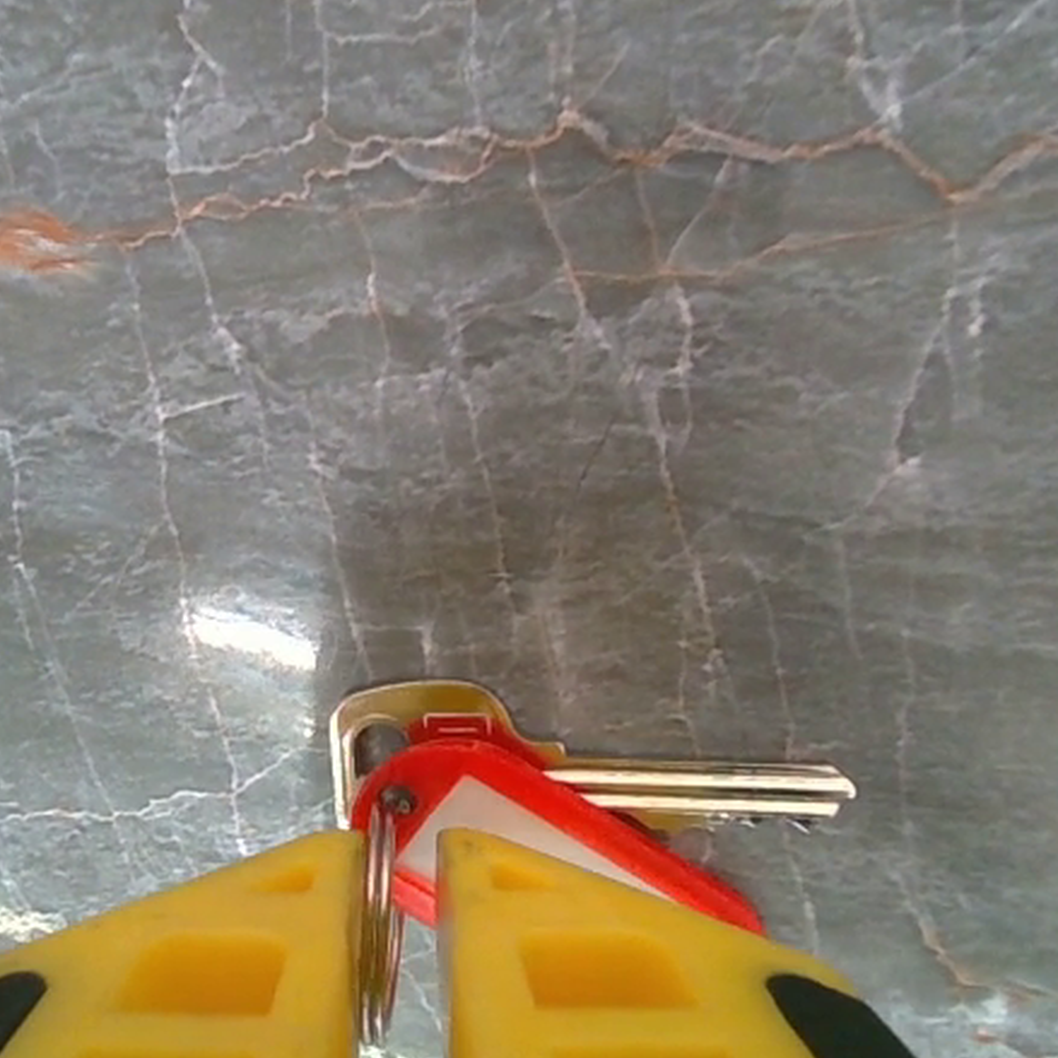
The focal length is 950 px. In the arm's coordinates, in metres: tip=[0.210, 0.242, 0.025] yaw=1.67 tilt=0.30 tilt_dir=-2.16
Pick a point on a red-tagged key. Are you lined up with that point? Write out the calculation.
Red-tagged key: at (584, 810)
Spot straight below the gripper: (421, 824)
Error right in the image ≈ 0.017 m
Error up in the image ≈ 0.003 m
Image right, in the arm's axes = (cos(yaw), sin(yaw)) = (cos(1.67), sin(1.67)) = (-0.099, 0.995)
Image up, in the arm's axes = (-sin(yaw), cos(yaw)) = (-0.995, -0.099)
Move = error right × image right + error up × image up = 0.017 × (-0.099, 0.995) + 0.003 × (-0.995, -0.099) = (-0.005, 0.017) m
New position = tip + move = (0.210, 0.242) + (-0.005, 0.017) = (0.205, 0.259) m
Length of the move = √((-0.005)² + 0.017²) = 0.018 m
Lined up (within 0.02 m)? 0.018 < 0.02, so yes
